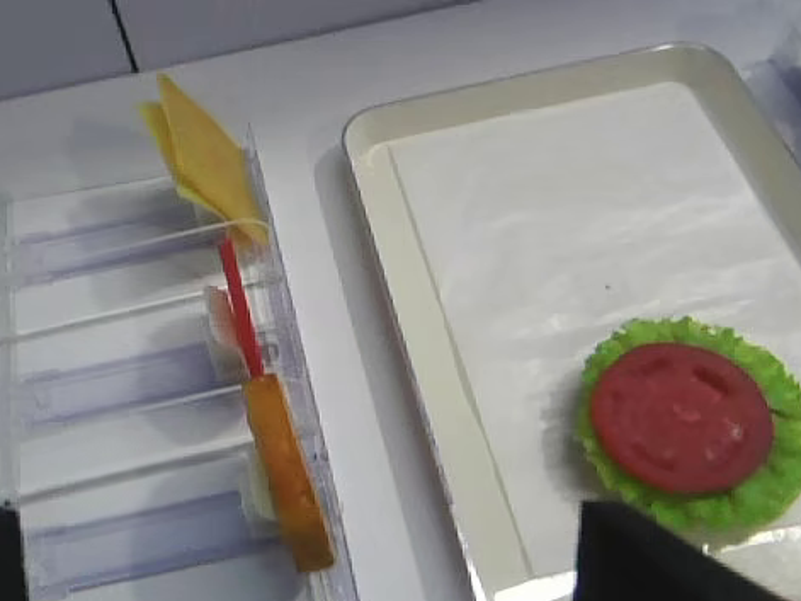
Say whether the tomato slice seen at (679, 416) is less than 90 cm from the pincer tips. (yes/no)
yes

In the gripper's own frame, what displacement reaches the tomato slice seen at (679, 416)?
19.2 cm to the right, 10.2 cm down, 27.2 cm forward

